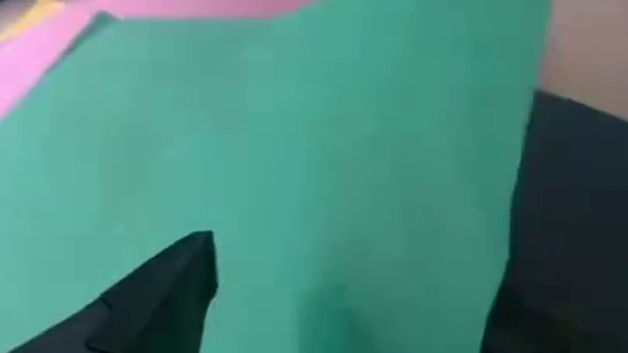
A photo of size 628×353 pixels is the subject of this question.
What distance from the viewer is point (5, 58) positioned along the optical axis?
35.9 cm

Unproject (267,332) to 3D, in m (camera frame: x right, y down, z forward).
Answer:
(-0.016, 0.051, 0.164)

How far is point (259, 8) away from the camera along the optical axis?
299 millimetres

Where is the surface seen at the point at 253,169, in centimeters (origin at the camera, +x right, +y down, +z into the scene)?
(-2.6, -0.3, 20.8)

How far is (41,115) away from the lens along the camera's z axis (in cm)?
28.3

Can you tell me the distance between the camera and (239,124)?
0.754ft

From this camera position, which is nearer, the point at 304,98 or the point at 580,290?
the point at 580,290

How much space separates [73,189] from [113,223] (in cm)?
3.9

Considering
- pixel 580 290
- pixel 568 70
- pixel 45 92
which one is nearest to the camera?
pixel 580 290

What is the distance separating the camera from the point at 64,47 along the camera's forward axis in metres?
0.341

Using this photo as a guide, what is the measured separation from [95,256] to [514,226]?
0.535ft

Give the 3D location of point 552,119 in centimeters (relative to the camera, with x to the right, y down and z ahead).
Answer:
(8.8, -2.1, 19.7)

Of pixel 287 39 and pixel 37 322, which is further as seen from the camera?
pixel 287 39

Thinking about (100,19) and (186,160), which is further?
(100,19)

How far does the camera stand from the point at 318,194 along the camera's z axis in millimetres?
191

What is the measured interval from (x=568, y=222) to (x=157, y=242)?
0.488 feet

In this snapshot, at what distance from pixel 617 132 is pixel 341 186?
0.097 metres

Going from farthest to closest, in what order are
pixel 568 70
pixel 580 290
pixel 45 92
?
pixel 45 92, pixel 568 70, pixel 580 290

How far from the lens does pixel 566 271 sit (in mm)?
162

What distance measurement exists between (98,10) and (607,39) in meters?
0.328

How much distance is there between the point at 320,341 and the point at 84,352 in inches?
4.31

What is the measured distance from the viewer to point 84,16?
0.366 meters

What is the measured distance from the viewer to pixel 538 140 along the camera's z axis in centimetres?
19.3
